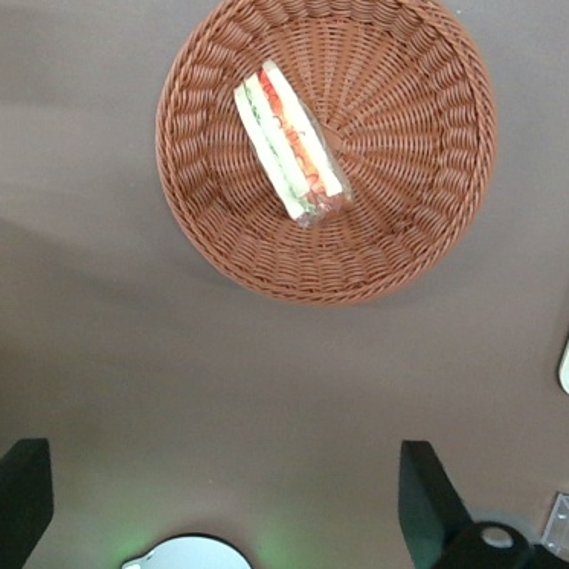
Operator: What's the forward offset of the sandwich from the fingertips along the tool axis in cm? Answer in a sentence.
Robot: The sandwich lies ahead of the gripper tips, along the gripper axis, by 33.0 centimeters.
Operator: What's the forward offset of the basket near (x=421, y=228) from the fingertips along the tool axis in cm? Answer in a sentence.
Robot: The basket lies ahead of the gripper tips, along the gripper axis, by 39.8 centimeters.
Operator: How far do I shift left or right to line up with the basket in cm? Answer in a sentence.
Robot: The lateral move that lines the hand up with the basket is 15.2 centimeters right.
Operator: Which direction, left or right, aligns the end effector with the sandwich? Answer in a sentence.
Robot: In the photo, the sandwich is found to the right of the gripper.
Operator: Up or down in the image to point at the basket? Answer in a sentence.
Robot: In image space, the end effector points at the basket after moving up.
